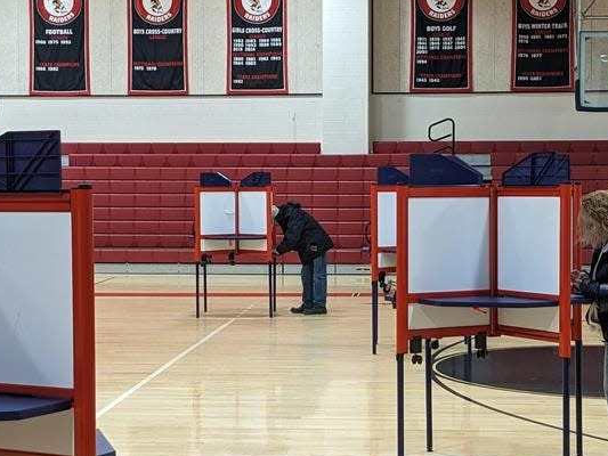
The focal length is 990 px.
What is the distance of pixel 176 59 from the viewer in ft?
62.9

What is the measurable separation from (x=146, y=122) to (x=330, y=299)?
7306 millimetres

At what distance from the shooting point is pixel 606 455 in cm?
530

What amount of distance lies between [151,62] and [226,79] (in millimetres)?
1497

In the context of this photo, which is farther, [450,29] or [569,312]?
[450,29]

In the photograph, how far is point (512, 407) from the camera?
6482mm

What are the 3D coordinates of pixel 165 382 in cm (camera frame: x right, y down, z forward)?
(-105, 117, 755)

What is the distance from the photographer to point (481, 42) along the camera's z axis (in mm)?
18804

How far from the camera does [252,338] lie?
9.91 metres

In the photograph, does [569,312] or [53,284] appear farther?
[569,312]

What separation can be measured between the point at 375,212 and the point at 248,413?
3039 millimetres

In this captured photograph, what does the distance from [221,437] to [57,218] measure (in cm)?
355

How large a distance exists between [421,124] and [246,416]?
13375 millimetres

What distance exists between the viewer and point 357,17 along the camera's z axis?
17.9 metres

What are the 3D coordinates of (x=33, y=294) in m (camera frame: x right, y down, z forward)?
(-0.67, 0.17, 2.48)

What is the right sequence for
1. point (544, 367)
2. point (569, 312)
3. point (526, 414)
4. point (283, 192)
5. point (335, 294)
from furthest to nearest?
point (283, 192), point (335, 294), point (544, 367), point (526, 414), point (569, 312)

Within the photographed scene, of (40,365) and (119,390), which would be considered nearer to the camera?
(40,365)

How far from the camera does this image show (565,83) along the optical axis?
18592 millimetres

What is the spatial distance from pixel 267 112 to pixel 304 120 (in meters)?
0.73

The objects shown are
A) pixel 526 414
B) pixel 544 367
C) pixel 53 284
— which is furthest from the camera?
pixel 544 367

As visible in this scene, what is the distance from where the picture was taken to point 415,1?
1886 centimetres

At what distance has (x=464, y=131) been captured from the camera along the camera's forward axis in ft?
62.1

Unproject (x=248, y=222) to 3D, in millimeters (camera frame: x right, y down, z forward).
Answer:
(-636, -59, 11289)
